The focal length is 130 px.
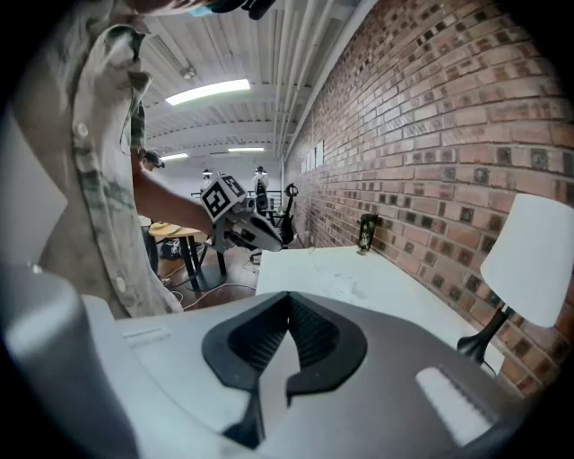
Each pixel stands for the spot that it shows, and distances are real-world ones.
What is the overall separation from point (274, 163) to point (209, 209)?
461.8 cm

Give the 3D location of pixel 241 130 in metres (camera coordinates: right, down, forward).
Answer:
(-1.320, -2.686, 3.193)

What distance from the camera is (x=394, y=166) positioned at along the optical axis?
1.658 feet

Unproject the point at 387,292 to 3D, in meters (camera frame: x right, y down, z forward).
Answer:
(0.325, 0.217, 0.364)

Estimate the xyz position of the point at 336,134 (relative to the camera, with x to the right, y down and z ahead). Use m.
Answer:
(0.422, -0.820, 1.036)

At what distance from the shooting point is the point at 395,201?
526 millimetres

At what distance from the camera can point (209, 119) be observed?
254.0 centimetres

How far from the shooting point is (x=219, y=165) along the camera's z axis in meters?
4.14

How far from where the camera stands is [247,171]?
14.304ft

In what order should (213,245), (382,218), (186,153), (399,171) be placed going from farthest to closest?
(186,153) > (382,218) > (399,171) > (213,245)

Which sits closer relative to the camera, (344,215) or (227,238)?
(227,238)

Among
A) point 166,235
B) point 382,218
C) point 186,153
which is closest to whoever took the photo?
point 382,218

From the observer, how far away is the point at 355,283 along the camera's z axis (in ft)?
1.39

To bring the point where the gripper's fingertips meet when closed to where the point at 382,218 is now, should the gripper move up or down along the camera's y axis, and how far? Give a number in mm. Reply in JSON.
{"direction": "up", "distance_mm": 97}

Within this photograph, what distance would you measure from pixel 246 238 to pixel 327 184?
1233mm

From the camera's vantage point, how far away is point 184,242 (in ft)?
3.65

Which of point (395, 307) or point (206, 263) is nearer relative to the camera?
point (395, 307)

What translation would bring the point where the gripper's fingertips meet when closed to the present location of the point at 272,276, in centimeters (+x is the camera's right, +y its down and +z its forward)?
(-5.4, 12.5, 36.1)

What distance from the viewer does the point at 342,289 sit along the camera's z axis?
1.311 ft

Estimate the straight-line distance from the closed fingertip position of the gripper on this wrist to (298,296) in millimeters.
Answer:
15

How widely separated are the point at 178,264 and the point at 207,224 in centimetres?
198.3

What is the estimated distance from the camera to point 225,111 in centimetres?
233.8

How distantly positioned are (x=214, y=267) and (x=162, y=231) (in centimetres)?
97.9

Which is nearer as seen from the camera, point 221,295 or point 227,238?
point 227,238

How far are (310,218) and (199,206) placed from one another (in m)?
1.76

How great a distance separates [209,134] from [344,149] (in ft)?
12.99

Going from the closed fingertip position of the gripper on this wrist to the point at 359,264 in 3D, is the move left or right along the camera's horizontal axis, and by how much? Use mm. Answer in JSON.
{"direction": "right", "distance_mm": 312}
